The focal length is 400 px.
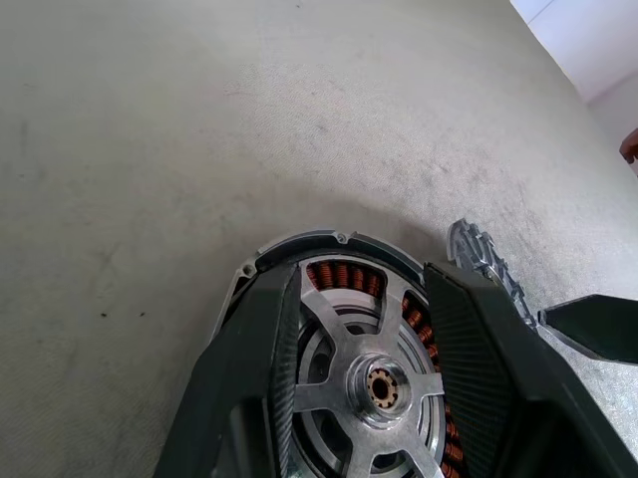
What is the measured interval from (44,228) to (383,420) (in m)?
0.107

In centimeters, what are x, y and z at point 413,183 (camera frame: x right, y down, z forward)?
(5.3, -3.2, 22.0)

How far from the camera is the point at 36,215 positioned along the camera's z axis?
4.24 inches

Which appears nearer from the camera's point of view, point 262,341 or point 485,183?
point 262,341

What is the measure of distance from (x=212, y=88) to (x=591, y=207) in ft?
1.185

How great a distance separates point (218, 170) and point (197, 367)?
0.096 meters

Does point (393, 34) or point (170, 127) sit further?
point (393, 34)

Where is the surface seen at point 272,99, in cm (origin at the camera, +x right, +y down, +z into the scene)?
(-2.2, -6.9, 19.0)

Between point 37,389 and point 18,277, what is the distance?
0.029 meters

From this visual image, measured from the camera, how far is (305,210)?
16.2 cm

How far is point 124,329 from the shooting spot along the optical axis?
0.343 feet

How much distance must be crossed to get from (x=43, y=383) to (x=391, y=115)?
8.70 inches

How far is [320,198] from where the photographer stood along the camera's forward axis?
0.172m

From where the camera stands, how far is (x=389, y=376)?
113 mm

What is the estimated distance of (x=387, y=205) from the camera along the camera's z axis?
0.648 feet

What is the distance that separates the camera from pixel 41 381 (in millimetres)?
91

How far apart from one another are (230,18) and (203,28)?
0.022m

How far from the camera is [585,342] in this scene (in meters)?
0.155

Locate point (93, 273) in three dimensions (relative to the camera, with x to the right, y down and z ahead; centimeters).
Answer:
(-6.3, 0.9, 10.8)

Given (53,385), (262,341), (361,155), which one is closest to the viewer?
(262,341)

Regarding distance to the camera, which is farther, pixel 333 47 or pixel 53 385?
pixel 333 47

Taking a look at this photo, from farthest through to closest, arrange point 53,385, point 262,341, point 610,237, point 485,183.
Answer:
1. point 610,237
2. point 485,183
3. point 53,385
4. point 262,341

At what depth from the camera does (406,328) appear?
0.426 ft
